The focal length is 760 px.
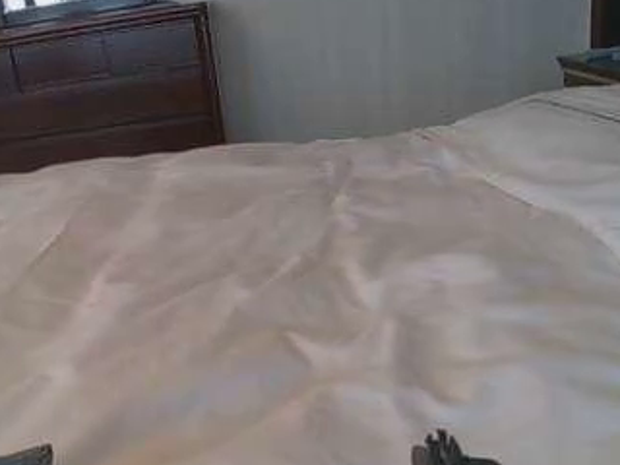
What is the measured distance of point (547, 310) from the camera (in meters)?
0.623

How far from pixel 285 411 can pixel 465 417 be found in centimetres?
12.3

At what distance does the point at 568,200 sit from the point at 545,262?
0.545ft

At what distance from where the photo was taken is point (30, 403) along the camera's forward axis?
55.7 cm

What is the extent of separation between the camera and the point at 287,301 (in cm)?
72.7

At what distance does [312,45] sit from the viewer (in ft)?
11.241

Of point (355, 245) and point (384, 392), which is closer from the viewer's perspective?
point (384, 392)

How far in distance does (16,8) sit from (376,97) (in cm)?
163.6

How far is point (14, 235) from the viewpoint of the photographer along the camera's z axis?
3.319 ft

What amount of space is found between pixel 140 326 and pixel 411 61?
9.834ft

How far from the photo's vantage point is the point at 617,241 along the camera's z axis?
734 mm

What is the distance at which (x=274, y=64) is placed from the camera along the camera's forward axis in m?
3.434

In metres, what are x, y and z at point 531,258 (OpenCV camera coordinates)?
(0.198, 0.025, 0.723)

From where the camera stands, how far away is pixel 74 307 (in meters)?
0.770

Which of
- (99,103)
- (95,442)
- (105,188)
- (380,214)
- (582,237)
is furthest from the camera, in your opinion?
(99,103)

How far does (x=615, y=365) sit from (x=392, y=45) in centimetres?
306.1

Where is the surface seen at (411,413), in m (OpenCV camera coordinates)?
(0.068, 0.124, 0.525)

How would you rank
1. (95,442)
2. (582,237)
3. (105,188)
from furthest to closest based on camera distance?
(105,188), (582,237), (95,442)

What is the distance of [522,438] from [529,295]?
187mm

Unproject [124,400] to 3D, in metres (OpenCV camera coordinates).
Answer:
(-0.138, 0.125, 0.549)

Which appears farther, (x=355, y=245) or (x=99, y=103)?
(x=99, y=103)

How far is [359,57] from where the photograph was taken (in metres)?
3.461
